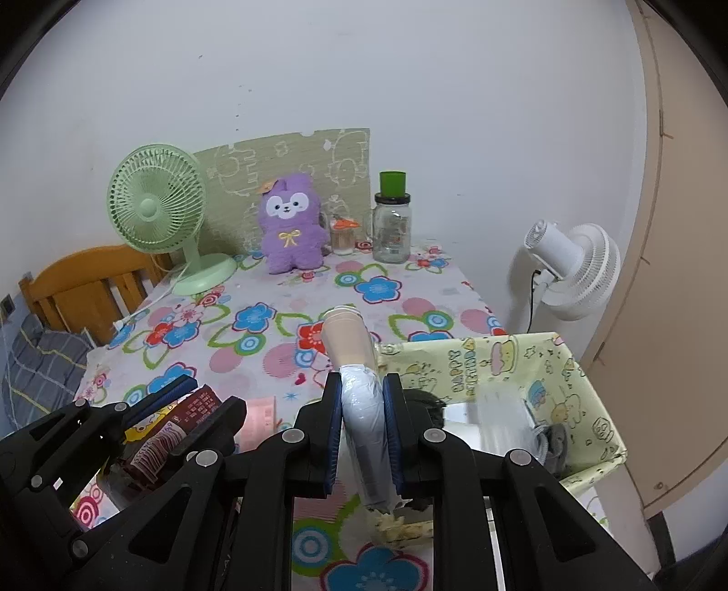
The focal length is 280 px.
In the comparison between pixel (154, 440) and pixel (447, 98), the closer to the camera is pixel (154, 440).
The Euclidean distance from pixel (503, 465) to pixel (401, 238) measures fifty-two centimetres.
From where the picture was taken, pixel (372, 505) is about ten centimetres away.
